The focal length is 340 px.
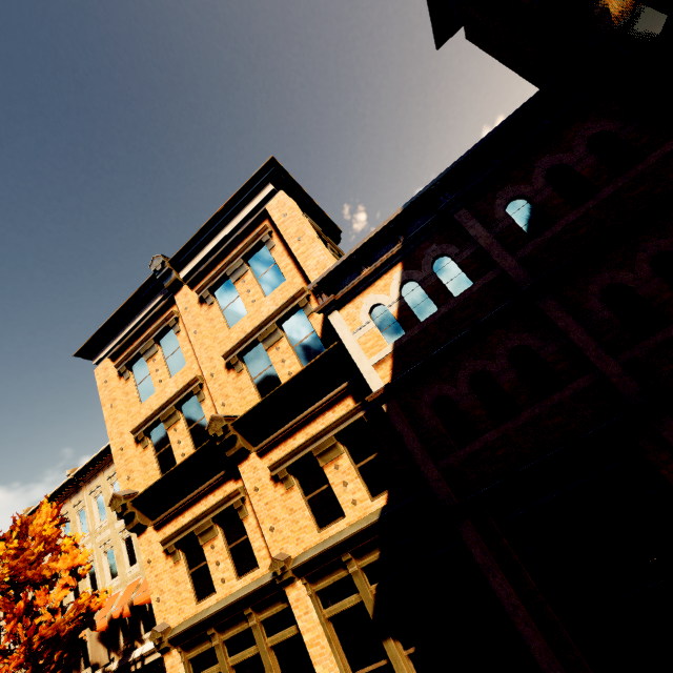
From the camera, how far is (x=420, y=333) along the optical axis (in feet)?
26.6

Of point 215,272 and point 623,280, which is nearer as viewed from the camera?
point 623,280

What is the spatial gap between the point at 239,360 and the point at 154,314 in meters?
4.88

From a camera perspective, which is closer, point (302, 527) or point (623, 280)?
point (623, 280)

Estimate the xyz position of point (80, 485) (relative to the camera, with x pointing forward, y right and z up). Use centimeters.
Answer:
(1997, -1519, -883)

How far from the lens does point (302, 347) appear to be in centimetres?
1046

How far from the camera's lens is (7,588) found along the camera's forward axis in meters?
10.5

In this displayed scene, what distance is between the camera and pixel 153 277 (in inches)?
516

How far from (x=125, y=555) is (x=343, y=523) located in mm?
15668

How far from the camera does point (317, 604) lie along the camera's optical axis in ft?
27.9

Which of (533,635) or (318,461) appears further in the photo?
(318,461)

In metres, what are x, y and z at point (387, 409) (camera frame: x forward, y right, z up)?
(7.95, 1.20, -1.73)

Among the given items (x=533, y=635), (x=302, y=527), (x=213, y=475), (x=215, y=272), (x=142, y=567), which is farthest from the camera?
(x=142, y=567)

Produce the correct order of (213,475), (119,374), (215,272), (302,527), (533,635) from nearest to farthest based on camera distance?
(533,635), (302,527), (213,475), (215,272), (119,374)

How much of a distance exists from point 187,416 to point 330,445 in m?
5.81

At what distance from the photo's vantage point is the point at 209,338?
1205 centimetres

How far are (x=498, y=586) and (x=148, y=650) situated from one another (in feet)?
57.1

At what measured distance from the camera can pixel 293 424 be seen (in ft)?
32.1

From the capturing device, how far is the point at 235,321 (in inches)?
469

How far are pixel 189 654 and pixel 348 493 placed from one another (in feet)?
23.2

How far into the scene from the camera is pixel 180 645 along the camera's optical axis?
995 cm

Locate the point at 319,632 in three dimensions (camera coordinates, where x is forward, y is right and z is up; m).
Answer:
(8.18, -0.42, -7.20)

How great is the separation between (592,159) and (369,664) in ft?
40.5
